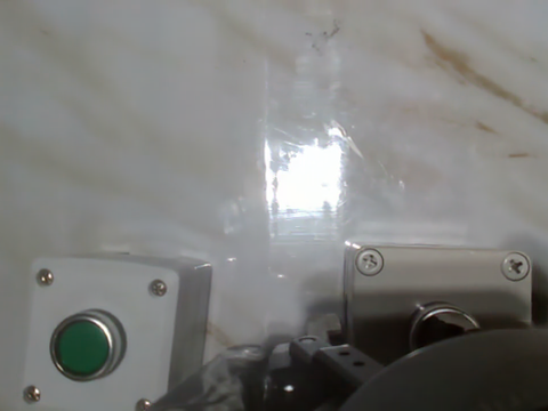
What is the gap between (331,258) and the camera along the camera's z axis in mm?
302

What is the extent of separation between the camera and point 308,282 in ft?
0.99

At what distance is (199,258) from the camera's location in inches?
12.14

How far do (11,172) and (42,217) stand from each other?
0.110 feet

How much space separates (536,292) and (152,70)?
0.854 ft

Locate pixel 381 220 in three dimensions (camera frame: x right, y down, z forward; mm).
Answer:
(63, 9, 300)

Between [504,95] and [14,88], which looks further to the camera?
[14,88]

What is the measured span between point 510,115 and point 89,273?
243 mm

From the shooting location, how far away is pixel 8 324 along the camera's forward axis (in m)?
0.32

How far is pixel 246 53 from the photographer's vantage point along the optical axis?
1.029 feet

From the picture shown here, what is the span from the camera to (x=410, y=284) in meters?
0.21

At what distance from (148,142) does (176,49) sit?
0.192ft

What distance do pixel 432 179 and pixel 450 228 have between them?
0.03 meters

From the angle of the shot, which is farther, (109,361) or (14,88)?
(14,88)

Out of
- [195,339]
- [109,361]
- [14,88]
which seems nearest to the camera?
[109,361]

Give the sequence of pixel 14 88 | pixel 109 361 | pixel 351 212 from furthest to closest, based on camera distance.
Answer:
pixel 14 88 > pixel 351 212 > pixel 109 361

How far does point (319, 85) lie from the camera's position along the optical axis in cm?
30.8

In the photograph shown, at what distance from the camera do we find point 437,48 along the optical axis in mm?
303

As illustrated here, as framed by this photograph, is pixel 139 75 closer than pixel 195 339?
No

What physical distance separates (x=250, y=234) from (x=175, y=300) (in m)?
0.08

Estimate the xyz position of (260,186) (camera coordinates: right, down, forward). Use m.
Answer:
(-0.008, -0.011, 0.308)

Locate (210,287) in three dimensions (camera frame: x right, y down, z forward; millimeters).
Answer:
(-37, 48, 306)

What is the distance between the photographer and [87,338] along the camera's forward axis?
0.23 m
